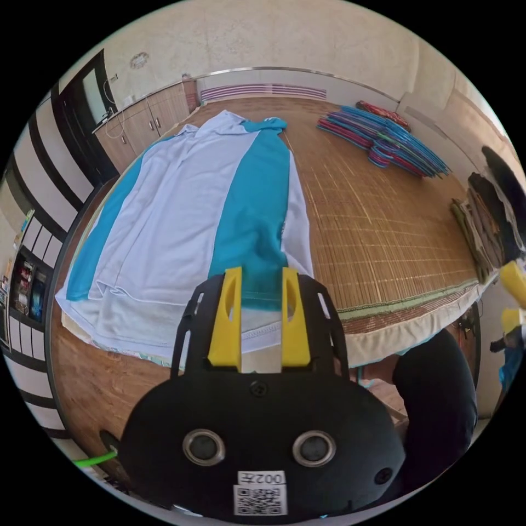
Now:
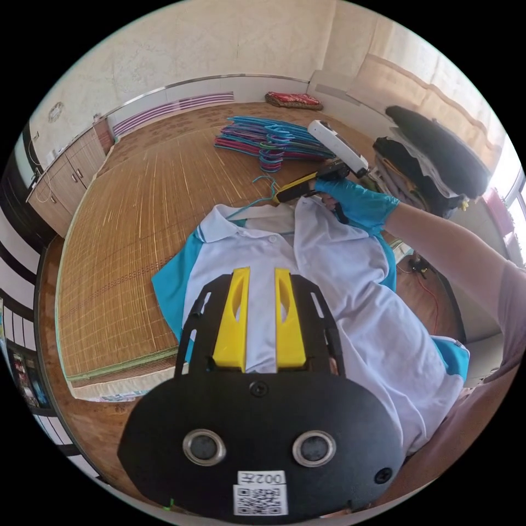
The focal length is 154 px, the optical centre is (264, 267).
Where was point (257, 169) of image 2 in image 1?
[365, 159]
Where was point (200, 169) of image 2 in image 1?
[305, 138]
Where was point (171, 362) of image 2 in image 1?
hidden
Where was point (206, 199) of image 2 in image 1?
[316, 163]
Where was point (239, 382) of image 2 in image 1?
on the gripper
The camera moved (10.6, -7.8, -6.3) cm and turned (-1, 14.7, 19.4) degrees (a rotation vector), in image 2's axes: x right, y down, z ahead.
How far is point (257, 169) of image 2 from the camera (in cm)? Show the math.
Match in image 1: (365, 159)
Lens distortion: too large to triangulate
Depth ≈ 43.6 cm
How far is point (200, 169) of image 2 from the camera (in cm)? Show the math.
Match in image 1: (305, 138)
Lens distortion: too large to triangulate
Depth ≈ 42.9 cm
